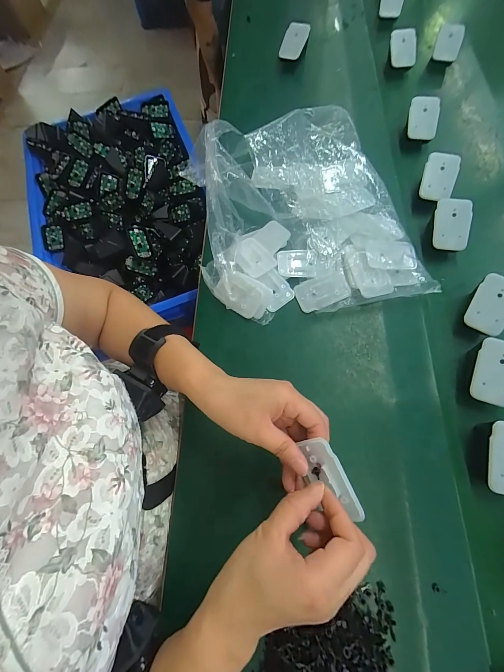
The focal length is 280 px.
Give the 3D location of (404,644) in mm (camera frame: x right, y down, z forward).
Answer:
(135, 274, 249)

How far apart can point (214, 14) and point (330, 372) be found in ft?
3.534

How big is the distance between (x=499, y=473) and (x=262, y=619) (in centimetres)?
25.1

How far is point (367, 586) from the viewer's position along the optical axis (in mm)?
267

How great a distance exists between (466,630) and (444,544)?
0.065m

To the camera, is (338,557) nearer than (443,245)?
Yes

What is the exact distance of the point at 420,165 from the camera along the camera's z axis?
0.421 m

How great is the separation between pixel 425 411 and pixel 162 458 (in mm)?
300

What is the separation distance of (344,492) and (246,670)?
201 millimetres

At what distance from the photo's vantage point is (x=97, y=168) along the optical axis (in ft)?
2.146

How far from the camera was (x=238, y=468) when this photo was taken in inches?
20.70

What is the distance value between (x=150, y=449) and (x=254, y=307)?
208 millimetres

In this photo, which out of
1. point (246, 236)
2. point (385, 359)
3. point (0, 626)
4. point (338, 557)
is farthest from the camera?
point (246, 236)

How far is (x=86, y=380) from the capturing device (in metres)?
0.206

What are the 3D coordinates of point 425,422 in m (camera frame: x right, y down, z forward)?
(0.192, 0.096, 0.309)

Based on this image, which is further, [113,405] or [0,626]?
[113,405]

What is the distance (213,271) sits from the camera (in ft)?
1.263

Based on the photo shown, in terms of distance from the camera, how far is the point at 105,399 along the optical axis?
208mm

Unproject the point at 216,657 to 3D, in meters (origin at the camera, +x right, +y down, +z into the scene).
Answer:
(-0.023, 0.213, 0.186)

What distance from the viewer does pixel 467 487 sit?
11.48 inches

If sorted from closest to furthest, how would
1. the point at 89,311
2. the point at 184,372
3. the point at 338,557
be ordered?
the point at 338,557 → the point at 184,372 → the point at 89,311

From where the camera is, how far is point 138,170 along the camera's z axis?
61.4cm

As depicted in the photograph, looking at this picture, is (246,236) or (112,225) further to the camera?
(112,225)
